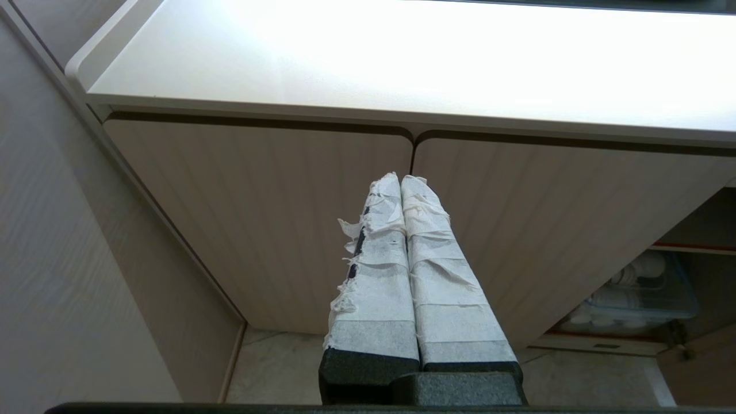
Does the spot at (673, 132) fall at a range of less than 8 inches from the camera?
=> No
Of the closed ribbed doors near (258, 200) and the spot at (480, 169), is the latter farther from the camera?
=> No
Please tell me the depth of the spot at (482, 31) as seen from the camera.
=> 21.4 inches
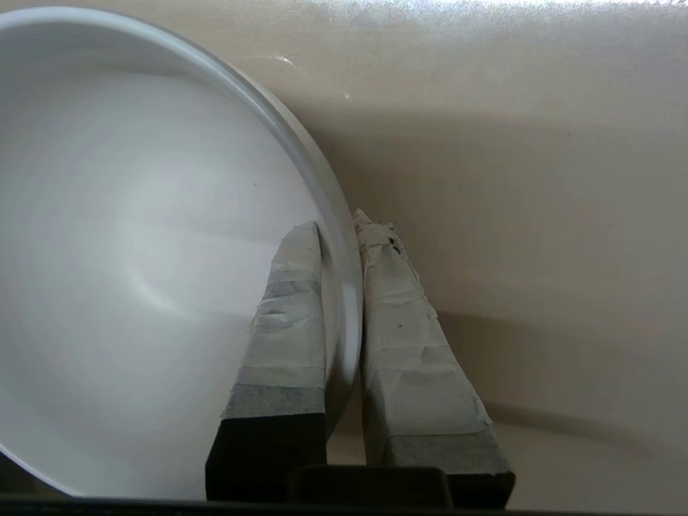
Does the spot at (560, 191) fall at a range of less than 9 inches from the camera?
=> Yes
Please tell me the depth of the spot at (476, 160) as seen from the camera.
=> 6.1 inches
